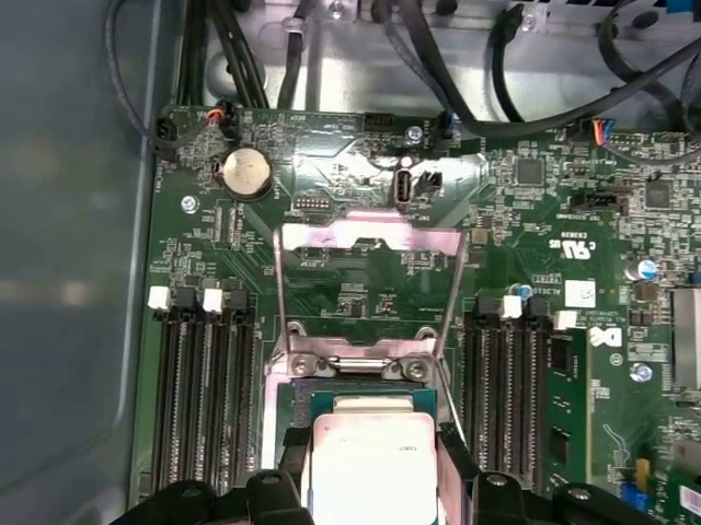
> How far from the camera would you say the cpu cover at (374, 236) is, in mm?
185 mm.
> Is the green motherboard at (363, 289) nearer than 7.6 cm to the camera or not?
No.
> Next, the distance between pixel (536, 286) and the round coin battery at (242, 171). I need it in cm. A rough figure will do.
13 cm.
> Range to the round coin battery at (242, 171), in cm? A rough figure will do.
18 cm.
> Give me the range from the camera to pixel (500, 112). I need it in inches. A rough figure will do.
8 in.
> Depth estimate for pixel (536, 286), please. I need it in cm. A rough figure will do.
19 cm.
